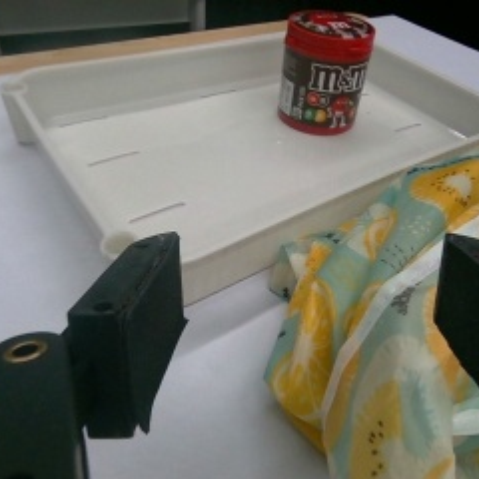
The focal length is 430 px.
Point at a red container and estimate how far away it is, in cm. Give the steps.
Location: (330, 38)
Endpoints: (284, 68), (363, 78)
Size in pixels = √((363 − 284)² + (78 − 68)²) = 80 px
Physical size ≈ 5.9 cm
Distance from the camera = focal length × physical size ÷ size in pixels = 430 × 5.9 ÷ 80 = 31.7 cm
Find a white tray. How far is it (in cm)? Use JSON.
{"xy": [164, 138], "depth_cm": 31.0}
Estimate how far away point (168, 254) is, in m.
0.09
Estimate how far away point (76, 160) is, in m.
0.28
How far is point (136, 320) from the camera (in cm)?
7.3
